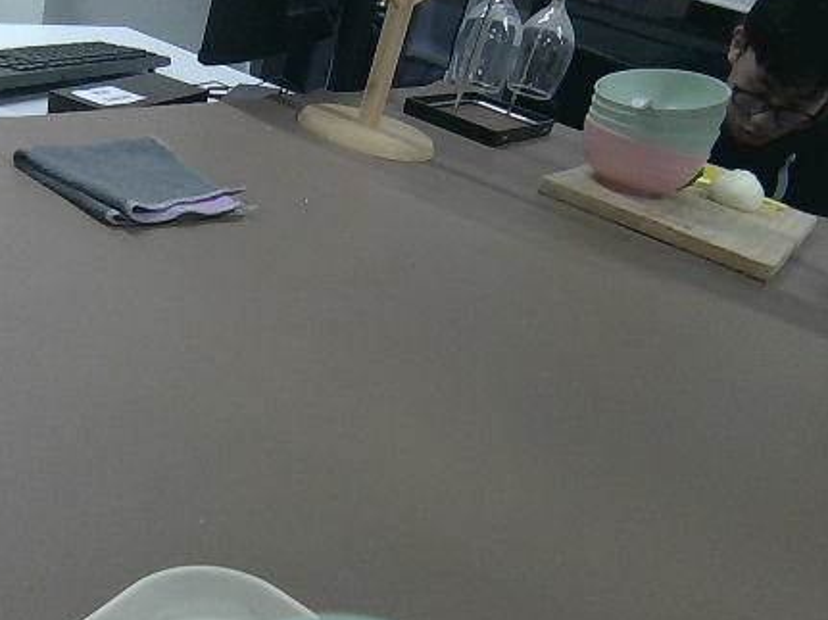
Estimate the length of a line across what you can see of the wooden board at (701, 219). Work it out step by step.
Physical size ~ 24.3 cm
Endpoints: (560, 172), (793, 250)
Size in the image = sqrt((793 - 560)**2 + (250 - 172)**2) = 246 px
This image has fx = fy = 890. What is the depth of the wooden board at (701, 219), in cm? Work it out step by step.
Depth = focal length * physical size / size in the image = 890 * 24.3 / 246 = 87.9 cm
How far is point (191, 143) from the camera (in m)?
0.779
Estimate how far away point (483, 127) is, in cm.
106.2
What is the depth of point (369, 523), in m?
0.361
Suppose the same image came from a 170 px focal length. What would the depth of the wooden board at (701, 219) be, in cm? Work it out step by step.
Depth = focal length * physical size / size in the image = 170 * 24.3 / 246 = 16.8 cm
